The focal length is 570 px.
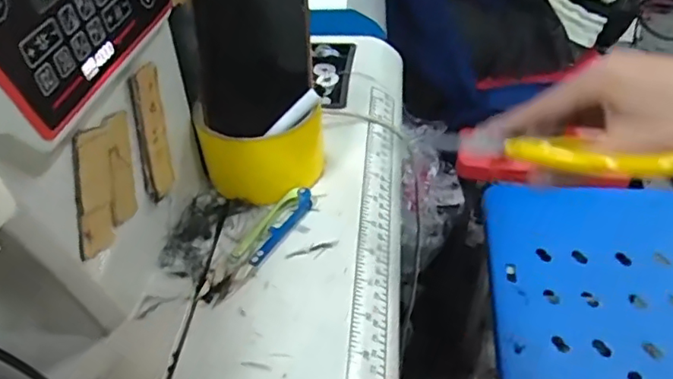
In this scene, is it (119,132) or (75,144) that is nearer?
(75,144)

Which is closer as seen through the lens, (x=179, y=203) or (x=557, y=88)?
(x=557, y=88)

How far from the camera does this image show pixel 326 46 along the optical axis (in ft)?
1.839

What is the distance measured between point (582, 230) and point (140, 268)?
58.1cm

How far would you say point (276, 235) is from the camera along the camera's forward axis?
37.6cm

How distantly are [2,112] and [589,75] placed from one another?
281 millimetres

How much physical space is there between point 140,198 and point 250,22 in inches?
12.75

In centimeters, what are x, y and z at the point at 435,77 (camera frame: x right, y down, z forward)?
(15.5, -17.5, 89.4)

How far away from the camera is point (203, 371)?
0.304 metres

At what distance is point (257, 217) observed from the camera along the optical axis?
1.284 feet

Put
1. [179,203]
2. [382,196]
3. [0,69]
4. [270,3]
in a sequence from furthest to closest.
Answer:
[270,3] > [382,196] > [179,203] > [0,69]

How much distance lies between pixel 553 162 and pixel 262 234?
0.186m

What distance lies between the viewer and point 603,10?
1.016 metres

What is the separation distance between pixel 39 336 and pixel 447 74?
0.716 m

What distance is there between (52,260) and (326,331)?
0.147 metres

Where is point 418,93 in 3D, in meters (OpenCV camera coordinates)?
(0.129, -0.150, 0.896)

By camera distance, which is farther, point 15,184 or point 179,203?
point 179,203

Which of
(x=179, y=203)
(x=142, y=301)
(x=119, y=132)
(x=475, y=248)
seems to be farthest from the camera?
(x=475, y=248)

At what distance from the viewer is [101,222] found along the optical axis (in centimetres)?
29.1

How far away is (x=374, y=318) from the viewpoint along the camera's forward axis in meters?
0.339

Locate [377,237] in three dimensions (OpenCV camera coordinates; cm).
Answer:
(2.7, 3.2, 38.5)

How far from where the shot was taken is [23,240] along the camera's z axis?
246mm

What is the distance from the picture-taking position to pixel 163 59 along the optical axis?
34.2cm
